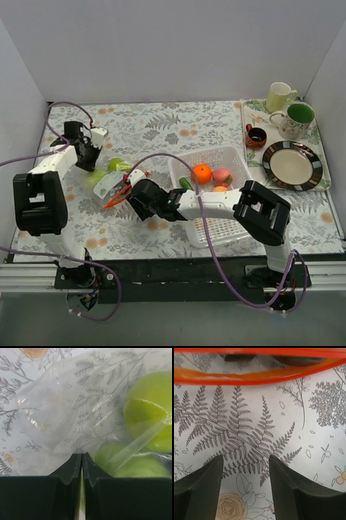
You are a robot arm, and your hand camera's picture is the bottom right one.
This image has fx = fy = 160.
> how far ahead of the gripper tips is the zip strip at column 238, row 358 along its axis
86 millimeters
